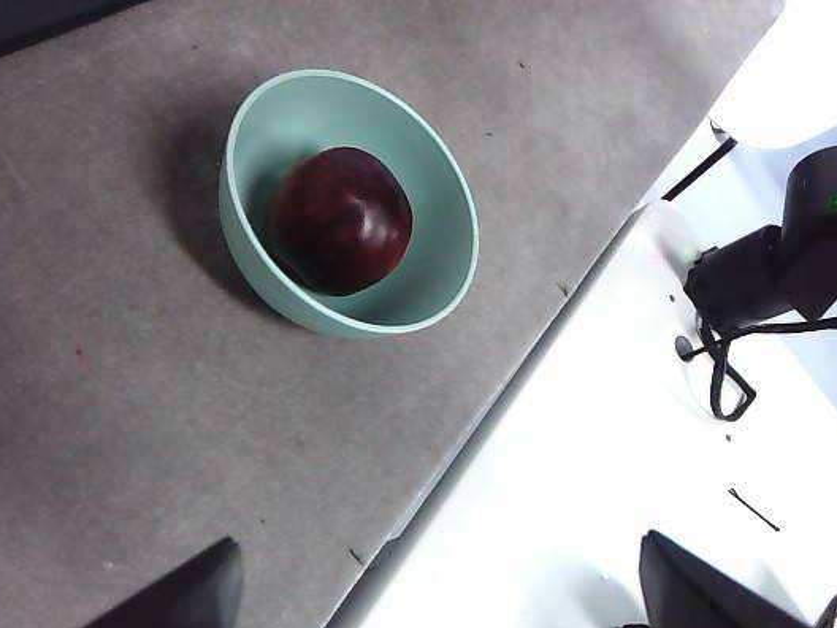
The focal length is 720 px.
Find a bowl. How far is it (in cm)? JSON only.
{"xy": [449, 270], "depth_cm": 33.3}
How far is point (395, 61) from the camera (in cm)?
41.8
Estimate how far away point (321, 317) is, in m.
0.288
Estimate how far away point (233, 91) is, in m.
0.348
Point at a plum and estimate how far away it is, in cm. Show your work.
Position in the image: (340, 221)
Endpoints: (292, 170), (391, 270)
Apparent size = sqrt((391 - 292)^2 + (270 - 170)^2) = 141 px
Physical size ≈ 5.9 cm
Distance from the camera = focal length * physical size / apparent size = 720 * 5.9 / 141 = 30.1 cm
